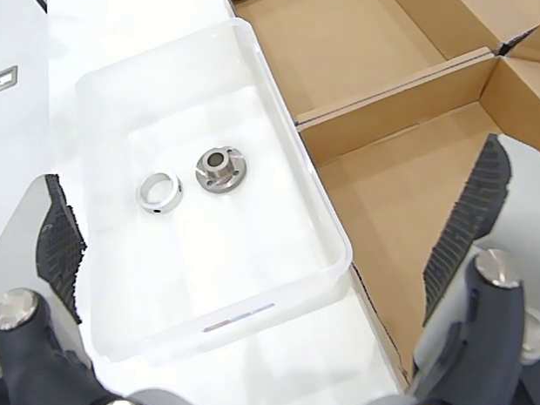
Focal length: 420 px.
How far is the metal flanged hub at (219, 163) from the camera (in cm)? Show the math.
Actual size ≈ 4.8 cm
Edges: (217, 148), (225, 192)
Size in the image = √((225 - 217)² + (192 - 148)²) = 45 px
Distance = focal length · actual size / size in the image = 420 · 4.8 / 45 = 44.8 cm
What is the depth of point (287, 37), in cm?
55.9
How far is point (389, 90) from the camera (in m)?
0.402
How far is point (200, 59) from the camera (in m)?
0.486
